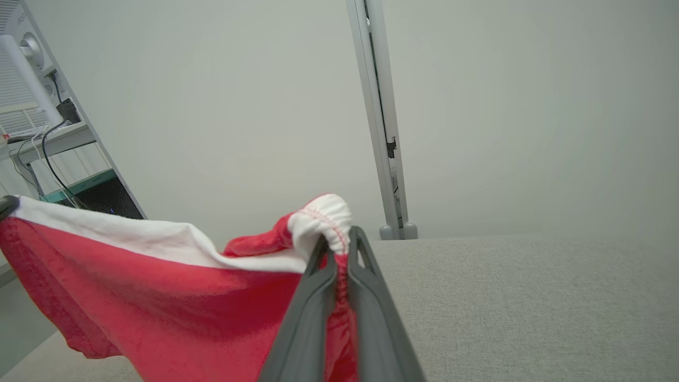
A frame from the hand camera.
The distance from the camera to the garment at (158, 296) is 5.5 inches.
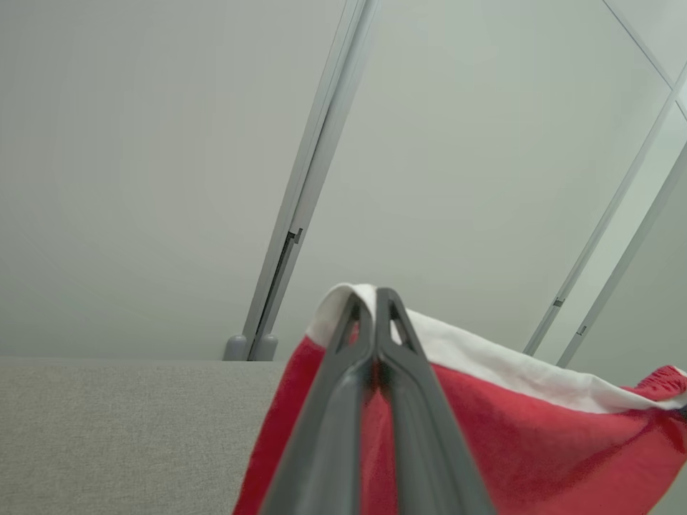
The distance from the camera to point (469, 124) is 28.8 inches.
